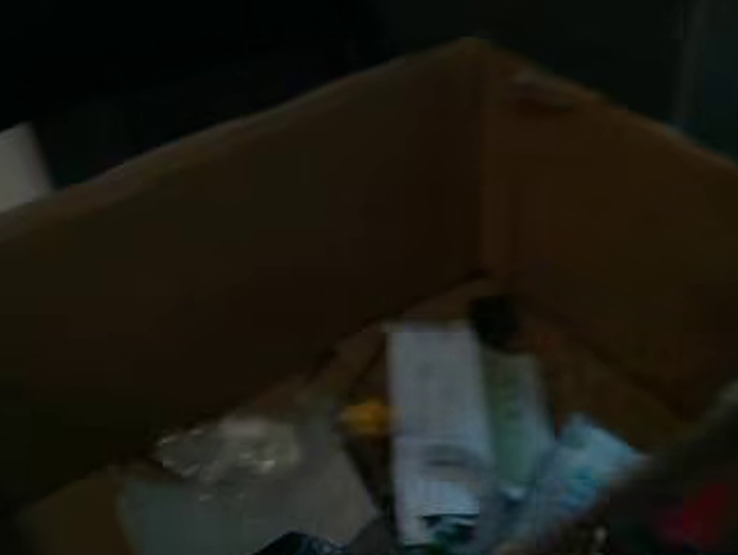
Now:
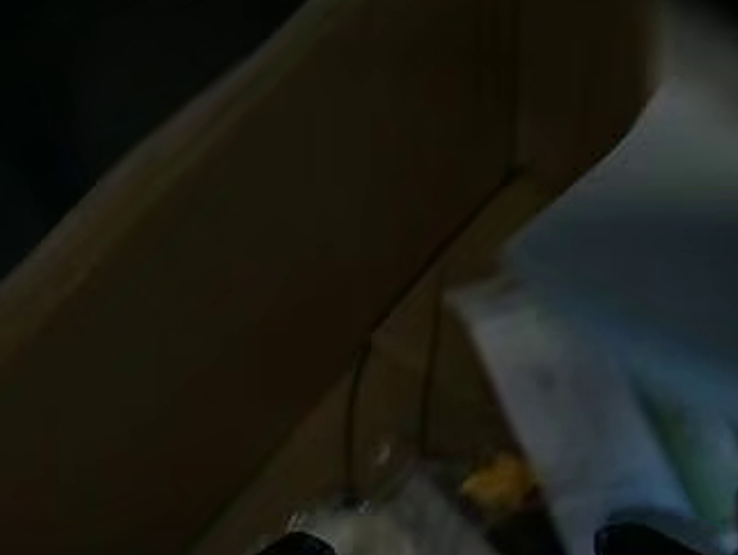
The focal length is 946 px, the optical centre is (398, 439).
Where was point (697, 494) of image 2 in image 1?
[503, 457]
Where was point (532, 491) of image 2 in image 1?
[385, 426]
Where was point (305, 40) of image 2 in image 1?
[304, 115]
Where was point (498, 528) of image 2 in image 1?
[352, 441]
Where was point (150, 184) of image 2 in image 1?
[185, 161]
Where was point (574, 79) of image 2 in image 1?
[509, 205]
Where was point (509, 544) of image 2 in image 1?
[362, 459]
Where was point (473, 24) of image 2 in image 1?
[438, 150]
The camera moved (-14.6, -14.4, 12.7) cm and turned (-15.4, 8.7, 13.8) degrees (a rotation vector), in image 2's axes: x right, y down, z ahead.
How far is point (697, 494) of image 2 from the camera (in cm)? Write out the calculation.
Same point in image 1: (503, 457)
Lens distortion: small
Corrected for the turn = (503, 457) rotated by (15.4, -8.7, -13.8) degrees = (330, 191)
Parallax in x = 330 − 697 = -367 px
Pixels from centre = 330 − 398 = -68 px
Depth = (focal length × move right − pixels from centre × move ahead) ÷ parallax = (946 × (-14.6) − (-68) × 12.7) ÷ (-367) = (-13811.6 − (-863.6)) ÷ (-367) = -12948 ÷ (-367) = 35.3 cm
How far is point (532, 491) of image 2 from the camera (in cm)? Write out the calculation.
Same point in image 1: (385, 426)
Lens distortion: small
Corrected for the turn = (385, 426) rotated by (15.4, -8.7, -13.8) degrees = (202, 186)
Parallax in x = 202 − 532 = -330 px
Pixels from centre = 202 − 398 = -196 px
Depth = (focal length × move right − pixels from centre × move ahead) ÷ parallax = (946 × (-14.6) − (-196) × 12.7) ÷ (-330) = (-13811.6 − (-2489.2)) ÷ (-330) = -11322.4 ÷ (-330) = 34.3 cm
